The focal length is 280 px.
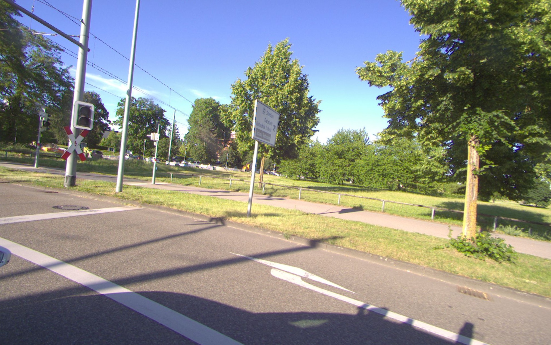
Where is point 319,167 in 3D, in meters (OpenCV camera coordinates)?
(7.67, -2.23, 51.03)

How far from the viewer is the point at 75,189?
10224mm

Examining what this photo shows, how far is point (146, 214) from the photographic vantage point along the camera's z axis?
7.84 metres

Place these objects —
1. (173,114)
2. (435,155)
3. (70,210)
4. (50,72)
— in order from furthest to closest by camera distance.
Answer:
(173,114)
(50,72)
(435,155)
(70,210)

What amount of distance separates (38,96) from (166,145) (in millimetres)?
44990

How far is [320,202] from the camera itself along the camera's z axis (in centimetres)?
1576

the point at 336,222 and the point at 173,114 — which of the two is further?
the point at 173,114

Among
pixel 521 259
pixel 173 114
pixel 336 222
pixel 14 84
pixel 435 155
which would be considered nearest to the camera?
pixel 521 259

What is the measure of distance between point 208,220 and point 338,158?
41.4m

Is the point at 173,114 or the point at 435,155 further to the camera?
the point at 173,114

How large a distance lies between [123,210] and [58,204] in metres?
1.64

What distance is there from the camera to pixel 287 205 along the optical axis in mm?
13368

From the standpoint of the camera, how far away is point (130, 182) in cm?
1640

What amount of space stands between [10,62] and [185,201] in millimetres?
29444

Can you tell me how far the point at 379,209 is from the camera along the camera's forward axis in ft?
50.2

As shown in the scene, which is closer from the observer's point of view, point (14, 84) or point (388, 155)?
point (14, 84)

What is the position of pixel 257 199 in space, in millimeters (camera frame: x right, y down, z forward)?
(-972, 953, 14203)

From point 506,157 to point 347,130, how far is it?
34.9 m

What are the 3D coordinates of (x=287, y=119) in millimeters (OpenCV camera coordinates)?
(675, -3804, 18465)

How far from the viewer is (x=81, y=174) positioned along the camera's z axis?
18.3 m

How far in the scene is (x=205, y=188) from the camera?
1823cm

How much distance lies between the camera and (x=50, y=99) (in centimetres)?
3260

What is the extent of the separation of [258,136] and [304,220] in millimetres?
3180
